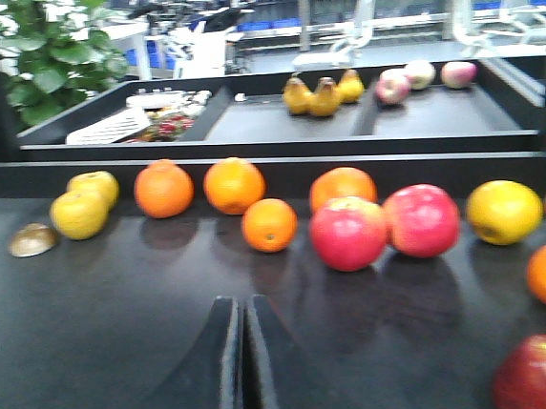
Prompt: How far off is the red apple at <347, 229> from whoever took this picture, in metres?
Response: Its depth is about 0.566m.

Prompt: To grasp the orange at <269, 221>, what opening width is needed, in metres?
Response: roughly 0.075m

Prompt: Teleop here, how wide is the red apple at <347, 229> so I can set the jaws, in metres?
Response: My estimate is 0.091m.

